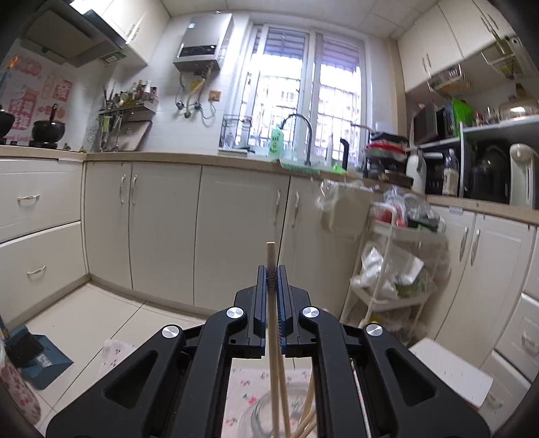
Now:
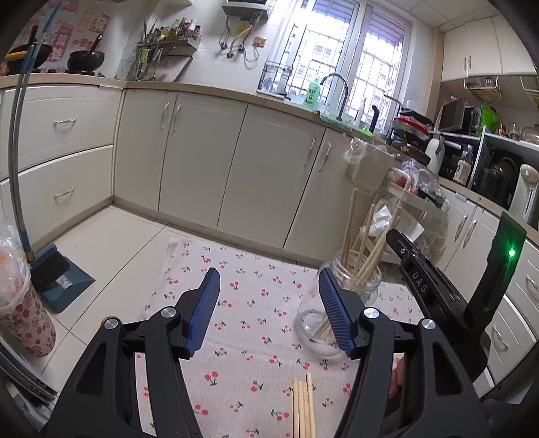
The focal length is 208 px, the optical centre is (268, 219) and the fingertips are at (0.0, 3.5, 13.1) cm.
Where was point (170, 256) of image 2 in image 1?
[103, 362]
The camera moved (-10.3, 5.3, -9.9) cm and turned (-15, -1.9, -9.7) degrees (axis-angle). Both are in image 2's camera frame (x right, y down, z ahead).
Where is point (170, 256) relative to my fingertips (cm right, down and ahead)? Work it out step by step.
Same point in image 1: (103, 362)
Lens distortion: too large to triangulate
Depth ≈ 32.3 cm
Right of the camera ≈ -16.7 cm
Down from the camera ≈ 6.3 cm
Offset = (right, down, depth) − fingertips = (-16.7, 6.3, 32.3) − (0.0, 3.5, 13.1) = (-16.7, 2.8, 19.2) cm
Would closing now pinch that exact spot? no
